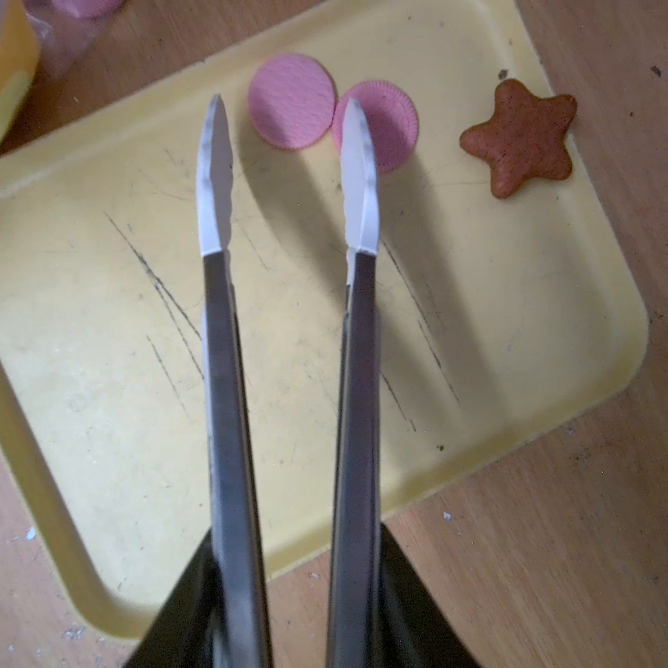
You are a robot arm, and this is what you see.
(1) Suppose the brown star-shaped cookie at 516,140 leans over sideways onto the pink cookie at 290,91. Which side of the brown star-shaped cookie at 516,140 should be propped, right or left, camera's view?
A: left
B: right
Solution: A
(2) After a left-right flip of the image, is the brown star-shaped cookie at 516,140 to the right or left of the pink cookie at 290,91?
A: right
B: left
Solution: B
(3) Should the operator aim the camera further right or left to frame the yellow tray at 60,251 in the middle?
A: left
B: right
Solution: A
